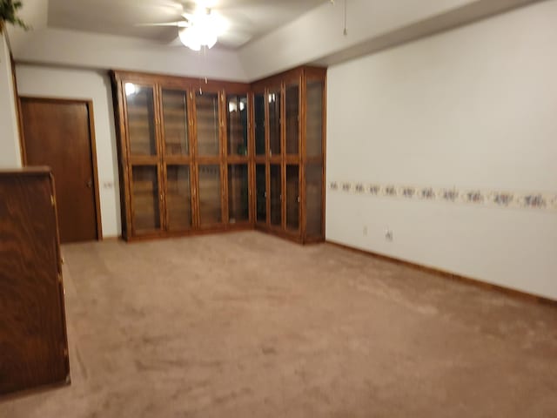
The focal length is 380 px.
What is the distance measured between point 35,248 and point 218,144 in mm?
4229

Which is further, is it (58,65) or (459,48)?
(58,65)

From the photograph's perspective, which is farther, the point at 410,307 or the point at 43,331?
the point at 410,307

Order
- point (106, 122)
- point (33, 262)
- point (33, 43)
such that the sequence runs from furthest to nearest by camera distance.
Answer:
point (106, 122), point (33, 43), point (33, 262)

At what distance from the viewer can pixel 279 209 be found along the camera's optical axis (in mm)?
5723

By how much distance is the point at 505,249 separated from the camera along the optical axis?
325 centimetres

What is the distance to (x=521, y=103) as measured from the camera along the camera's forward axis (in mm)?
3053

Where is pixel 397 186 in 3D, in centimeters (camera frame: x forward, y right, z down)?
(416, 130, -24)

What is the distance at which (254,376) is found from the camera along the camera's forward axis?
82.9 inches

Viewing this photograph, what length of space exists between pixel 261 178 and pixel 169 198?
58.6 inches

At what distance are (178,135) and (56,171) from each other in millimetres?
1739

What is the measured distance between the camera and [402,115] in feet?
13.2

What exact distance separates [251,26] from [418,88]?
2068mm

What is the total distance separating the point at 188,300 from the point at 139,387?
1210mm

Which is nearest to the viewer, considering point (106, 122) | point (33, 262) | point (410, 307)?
point (33, 262)

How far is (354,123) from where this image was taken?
4.63m

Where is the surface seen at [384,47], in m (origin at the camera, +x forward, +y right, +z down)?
(4.09, 1.14, -1.74)

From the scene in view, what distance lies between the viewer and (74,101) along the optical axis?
5.20 metres

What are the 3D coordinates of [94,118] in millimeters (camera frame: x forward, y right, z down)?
(5328, -2589, -1267)

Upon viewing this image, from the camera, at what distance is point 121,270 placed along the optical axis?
4102 millimetres

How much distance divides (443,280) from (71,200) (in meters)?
4.88

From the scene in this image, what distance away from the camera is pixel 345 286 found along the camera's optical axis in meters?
3.54

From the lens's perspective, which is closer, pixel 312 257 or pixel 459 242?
pixel 459 242
